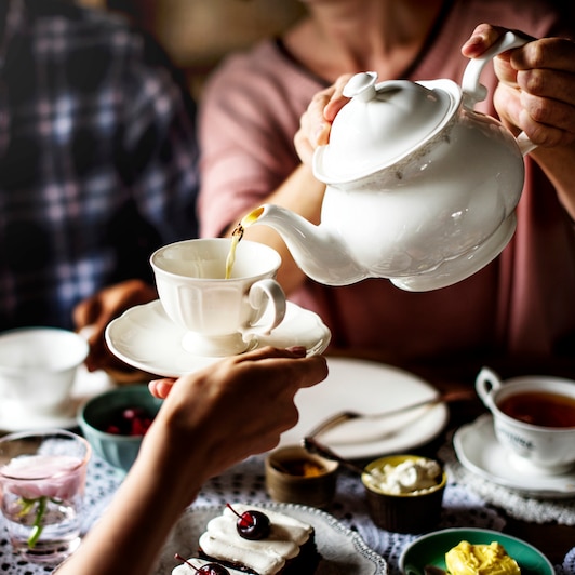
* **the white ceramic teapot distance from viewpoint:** 79 centimeters
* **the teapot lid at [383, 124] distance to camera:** 79 centimeters
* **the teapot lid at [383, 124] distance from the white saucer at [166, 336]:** 22 centimeters
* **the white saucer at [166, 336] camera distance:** 87 centimeters
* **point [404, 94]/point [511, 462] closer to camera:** Point [404, 94]
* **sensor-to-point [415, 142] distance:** 78 centimeters
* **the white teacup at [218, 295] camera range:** 81 centimeters
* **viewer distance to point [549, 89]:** 90 centimeters
